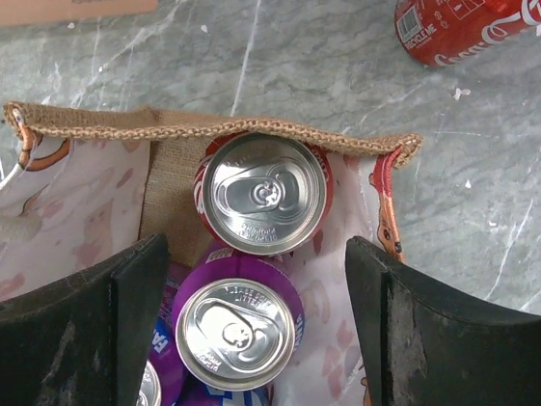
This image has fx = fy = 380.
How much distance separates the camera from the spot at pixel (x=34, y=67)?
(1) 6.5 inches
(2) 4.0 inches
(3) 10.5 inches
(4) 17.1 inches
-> 3
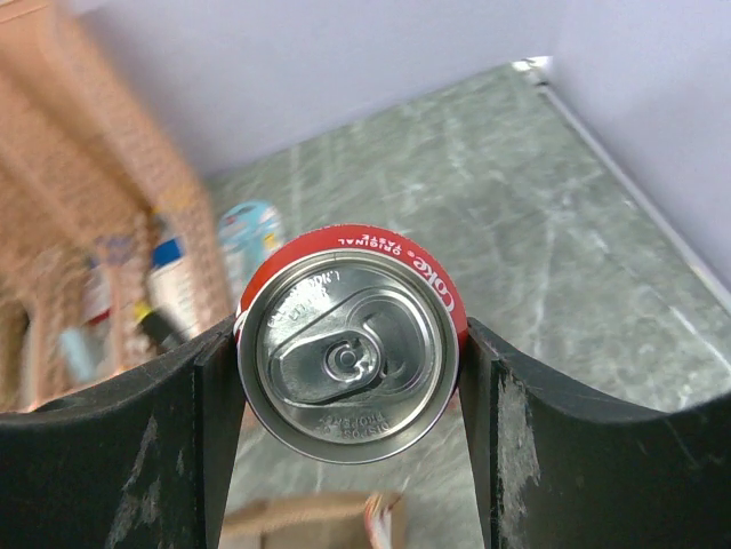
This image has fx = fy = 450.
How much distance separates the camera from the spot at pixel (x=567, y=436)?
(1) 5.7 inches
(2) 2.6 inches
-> 2
